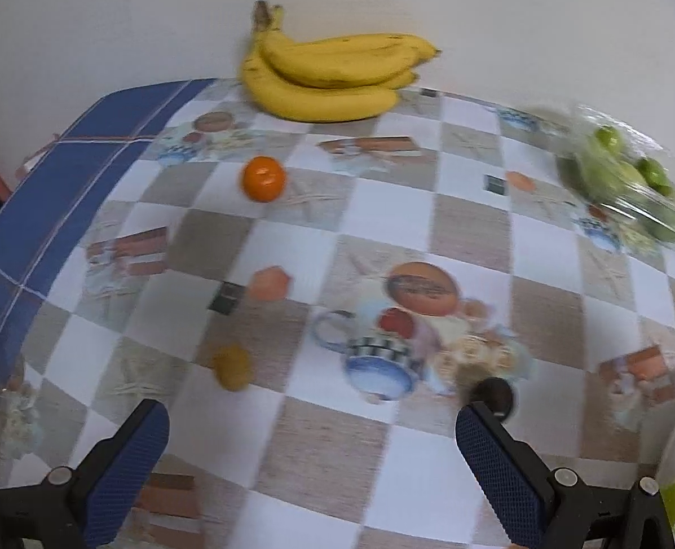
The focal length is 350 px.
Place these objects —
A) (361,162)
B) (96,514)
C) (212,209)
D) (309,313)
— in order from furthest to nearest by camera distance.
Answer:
(361,162), (212,209), (309,313), (96,514)

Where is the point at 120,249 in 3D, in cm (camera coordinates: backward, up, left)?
(-26.0, 2.5, 18.9)

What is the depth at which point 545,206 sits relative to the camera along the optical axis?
26.8 centimetres

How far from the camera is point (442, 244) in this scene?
9.76 inches

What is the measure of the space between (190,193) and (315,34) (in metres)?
0.251

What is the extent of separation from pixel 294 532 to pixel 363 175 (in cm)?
26.7

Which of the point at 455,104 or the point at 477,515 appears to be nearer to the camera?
the point at 477,515

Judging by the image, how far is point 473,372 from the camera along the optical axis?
7.79 inches

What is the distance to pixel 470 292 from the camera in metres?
0.227

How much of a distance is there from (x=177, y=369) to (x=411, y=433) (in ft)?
0.501

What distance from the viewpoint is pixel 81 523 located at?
0.144ft

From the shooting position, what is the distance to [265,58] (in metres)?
0.312

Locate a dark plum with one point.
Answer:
(492, 397)

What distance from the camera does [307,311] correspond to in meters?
0.224

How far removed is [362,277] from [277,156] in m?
0.153

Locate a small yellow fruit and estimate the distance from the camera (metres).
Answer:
[231,366], 0.184 metres

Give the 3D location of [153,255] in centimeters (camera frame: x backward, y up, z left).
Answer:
(-25.4, 1.8, 15.0)

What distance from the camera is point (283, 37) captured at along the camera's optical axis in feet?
0.997

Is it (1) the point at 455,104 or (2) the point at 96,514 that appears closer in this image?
(2) the point at 96,514
